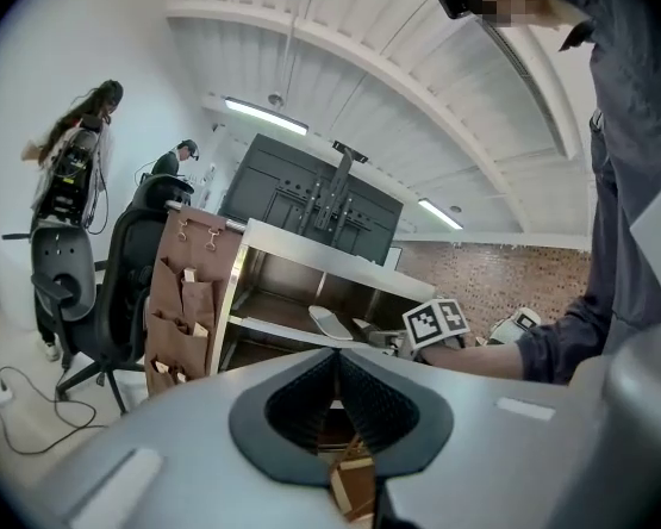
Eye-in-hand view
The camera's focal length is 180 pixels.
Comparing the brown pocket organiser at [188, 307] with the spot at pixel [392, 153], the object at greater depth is the spot at pixel [392, 153].
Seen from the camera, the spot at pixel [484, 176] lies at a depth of one hundred ninety-seven centimetres.
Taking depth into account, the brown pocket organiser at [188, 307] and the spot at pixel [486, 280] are four hundred twenty-one centimetres apart.
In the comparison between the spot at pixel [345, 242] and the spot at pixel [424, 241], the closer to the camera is the spot at pixel [345, 242].
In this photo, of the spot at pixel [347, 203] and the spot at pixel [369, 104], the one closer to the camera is the spot at pixel [347, 203].
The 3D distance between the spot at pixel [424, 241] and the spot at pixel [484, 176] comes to two hundred eighty-nine centimetres.
